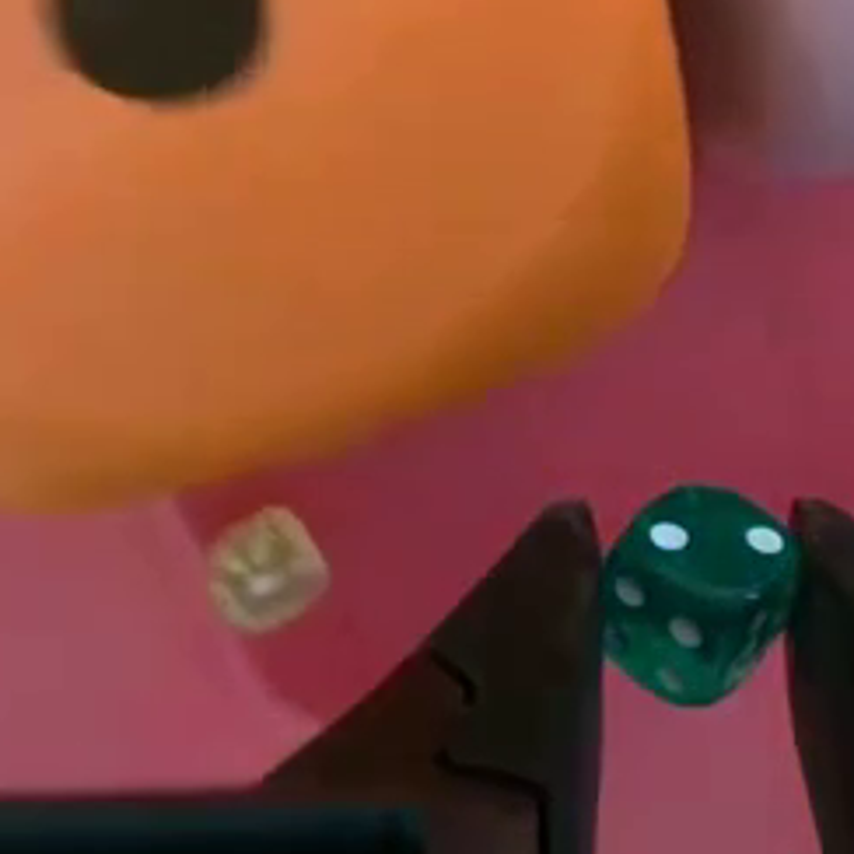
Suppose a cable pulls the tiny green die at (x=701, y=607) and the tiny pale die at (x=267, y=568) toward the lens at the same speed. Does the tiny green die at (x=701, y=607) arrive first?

Yes

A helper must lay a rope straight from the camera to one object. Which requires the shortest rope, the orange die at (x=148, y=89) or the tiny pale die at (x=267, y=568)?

The orange die

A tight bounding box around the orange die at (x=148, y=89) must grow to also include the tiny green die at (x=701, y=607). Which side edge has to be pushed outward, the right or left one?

Right

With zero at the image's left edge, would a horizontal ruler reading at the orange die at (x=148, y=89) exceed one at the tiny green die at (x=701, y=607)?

No

